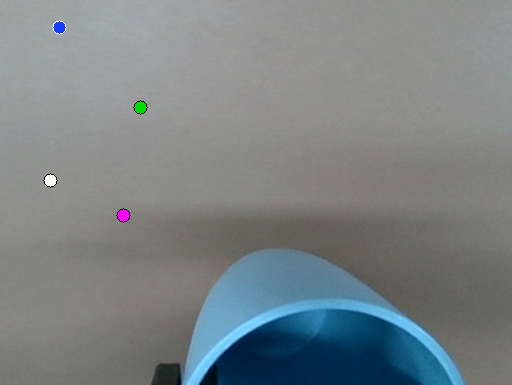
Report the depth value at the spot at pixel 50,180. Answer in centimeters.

31.2

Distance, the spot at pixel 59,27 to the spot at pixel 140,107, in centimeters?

6.5

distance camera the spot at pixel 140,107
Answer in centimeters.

31.2

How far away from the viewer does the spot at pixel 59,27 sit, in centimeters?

29.7

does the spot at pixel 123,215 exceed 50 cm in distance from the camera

no

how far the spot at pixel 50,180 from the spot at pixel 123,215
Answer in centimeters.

5.0

